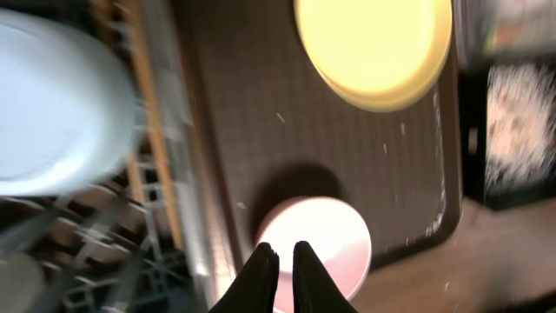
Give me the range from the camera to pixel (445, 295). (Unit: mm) 390
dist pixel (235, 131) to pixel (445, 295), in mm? 368
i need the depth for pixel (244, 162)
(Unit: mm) 281
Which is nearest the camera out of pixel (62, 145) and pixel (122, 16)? pixel (62, 145)
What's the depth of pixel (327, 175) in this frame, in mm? 310
